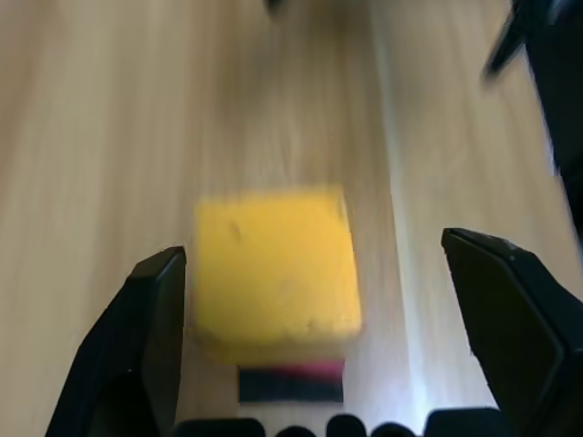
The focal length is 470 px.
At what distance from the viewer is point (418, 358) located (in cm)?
22.6

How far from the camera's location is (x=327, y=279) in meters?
0.146

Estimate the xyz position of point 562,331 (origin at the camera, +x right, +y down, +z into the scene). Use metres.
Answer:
(0.045, 0.019, 0.079)

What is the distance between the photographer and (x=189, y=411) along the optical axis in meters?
0.213

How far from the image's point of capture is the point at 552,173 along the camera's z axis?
0.264 meters

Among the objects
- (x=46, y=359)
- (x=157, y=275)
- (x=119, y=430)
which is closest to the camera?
(x=119, y=430)

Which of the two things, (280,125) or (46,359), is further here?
(280,125)

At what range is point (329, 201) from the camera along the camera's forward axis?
0.157 meters

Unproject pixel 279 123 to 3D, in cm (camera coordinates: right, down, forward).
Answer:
(-0.8, -5.6, 27.8)

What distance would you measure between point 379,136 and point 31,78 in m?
0.221

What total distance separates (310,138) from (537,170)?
4.93 inches

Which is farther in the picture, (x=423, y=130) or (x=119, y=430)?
(x=423, y=130)

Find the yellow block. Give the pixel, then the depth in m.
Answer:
(276, 262), 0.148 m

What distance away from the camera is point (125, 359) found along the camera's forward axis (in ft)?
0.251

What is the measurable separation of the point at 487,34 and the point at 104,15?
249 millimetres

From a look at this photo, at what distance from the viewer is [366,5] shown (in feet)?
1.024

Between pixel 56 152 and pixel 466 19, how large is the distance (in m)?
0.267

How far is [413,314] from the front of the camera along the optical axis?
235 mm
